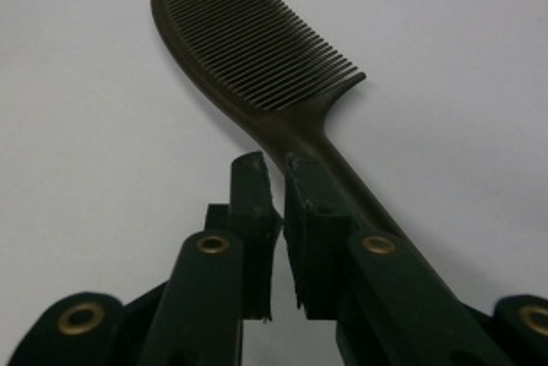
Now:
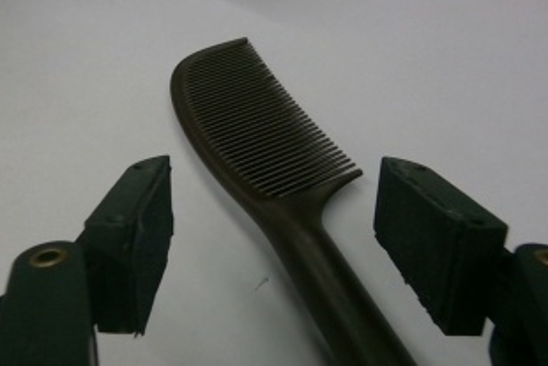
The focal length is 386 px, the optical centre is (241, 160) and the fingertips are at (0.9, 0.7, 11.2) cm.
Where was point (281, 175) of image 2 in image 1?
[278, 88]
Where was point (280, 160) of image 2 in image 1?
[275, 71]
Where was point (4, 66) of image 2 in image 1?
out of view
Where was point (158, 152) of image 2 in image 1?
[146, 79]
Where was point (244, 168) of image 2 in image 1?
[238, 85]
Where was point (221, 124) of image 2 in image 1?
[209, 40]
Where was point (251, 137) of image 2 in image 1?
[243, 50]
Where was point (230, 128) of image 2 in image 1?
[219, 43]
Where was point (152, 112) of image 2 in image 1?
[135, 36]
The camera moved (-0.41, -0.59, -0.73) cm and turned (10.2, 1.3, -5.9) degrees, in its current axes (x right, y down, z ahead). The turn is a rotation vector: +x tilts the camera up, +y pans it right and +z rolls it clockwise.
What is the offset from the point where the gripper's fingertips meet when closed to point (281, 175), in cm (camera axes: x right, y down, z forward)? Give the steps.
Match in image 1: (278, 88)
Lens distortion: small, but the parallax is too slight for a reliable depth
Estimated depth ≈ 14.9 cm
Right of the camera = (x - centre x) · depth / focal length = (281 - 241) · 14.9 / 386 = 1.5 cm
Down from the camera = (y - centre y) · depth / focal length = (175 - 160) · 14.9 / 386 = 0.6 cm
From the fingertips = (right, down, depth) - fingertips = (1.5, 0.6, 14.9) - (0.9, 0.7, 11.2) = (0.6, -0.1, 3.7) cm
Between the fingers? no
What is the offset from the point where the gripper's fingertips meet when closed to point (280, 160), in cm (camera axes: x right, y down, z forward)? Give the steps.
Match in image 1: (275, 71)
Lens distortion: small
Without the rotation = (275, 71) rotated by (-10.2, -1.3, 5.9) degrees = (271, 145)
Parallax in y = 145 - 160 = -15 px
Pixels from centre = 145 - 160 = -15 px
Depth = (focal length · move down - pixels from centre · move ahead) / parallax = (386 · (-0.59) - (-15) · (-0.73)) / (-15) = (-227.74 - 10.95) / (-15) = -238.69 / (-15) = 15.9 cm
Right of the camera = (x - centre x) · depth / focal length = (280 - 241) · 15.9 / 386 = 1.6 cm
Down from the camera = (y - centre y) · depth / focal length = (160 - 160) · 15.9 / 386 = 0.0 cm
From the fingertips = (right, down, depth) - fingertips = (1.6, 0.0, 15.9) - (0.9, 0.7, 11.2) = (0.7, -0.7, 4.7) cm
Between the fingers? no
